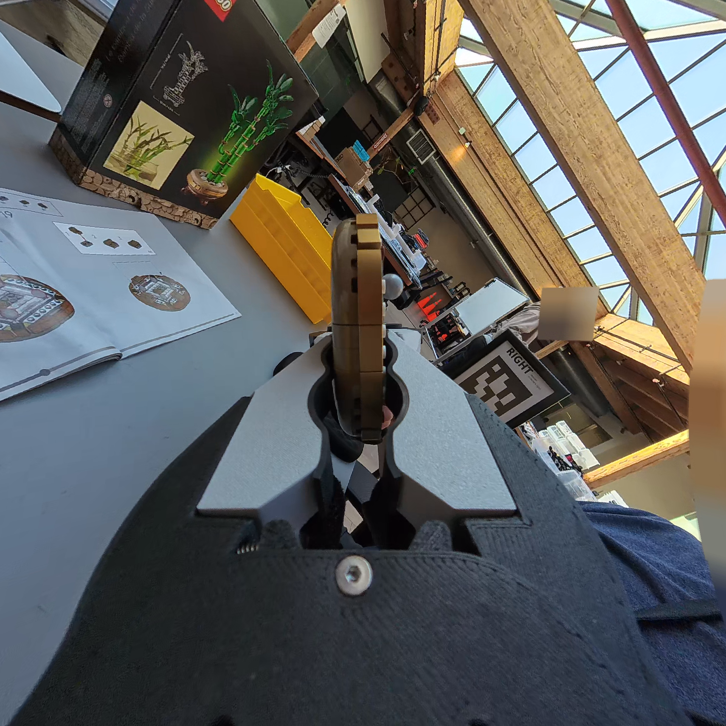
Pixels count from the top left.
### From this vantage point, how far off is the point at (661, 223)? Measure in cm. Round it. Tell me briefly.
The camera is 366 cm from the point at (661, 223).

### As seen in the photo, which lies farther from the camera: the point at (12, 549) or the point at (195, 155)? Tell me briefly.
the point at (195, 155)

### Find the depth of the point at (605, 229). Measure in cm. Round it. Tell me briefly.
Its depth is about 385 cm.

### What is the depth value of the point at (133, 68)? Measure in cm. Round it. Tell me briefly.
Approximately 29 cm.

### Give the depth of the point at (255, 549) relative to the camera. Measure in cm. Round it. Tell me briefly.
Maybe 6 cm.

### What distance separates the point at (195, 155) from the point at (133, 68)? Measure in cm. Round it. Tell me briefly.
Straight line: 10 cm.

